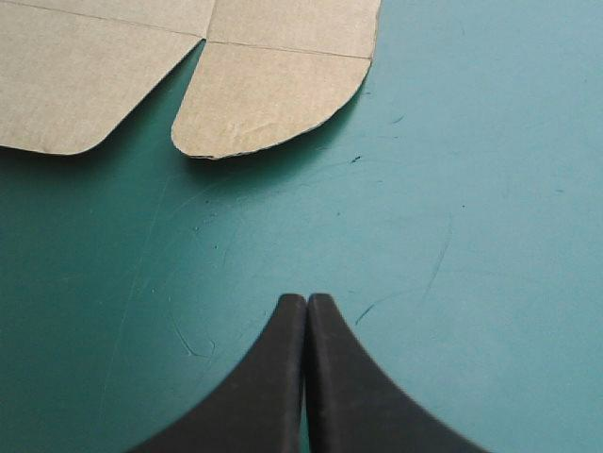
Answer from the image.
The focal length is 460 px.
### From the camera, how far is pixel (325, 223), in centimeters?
approx. 22.2 centimeters

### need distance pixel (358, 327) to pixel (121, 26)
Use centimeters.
approx. 20.9 centimeters

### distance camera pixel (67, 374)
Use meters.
approx. 0.204 meters

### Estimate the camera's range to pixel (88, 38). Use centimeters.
approx. 26.4 centimeters

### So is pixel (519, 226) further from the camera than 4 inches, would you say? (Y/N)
Y

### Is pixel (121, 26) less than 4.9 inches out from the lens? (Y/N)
N

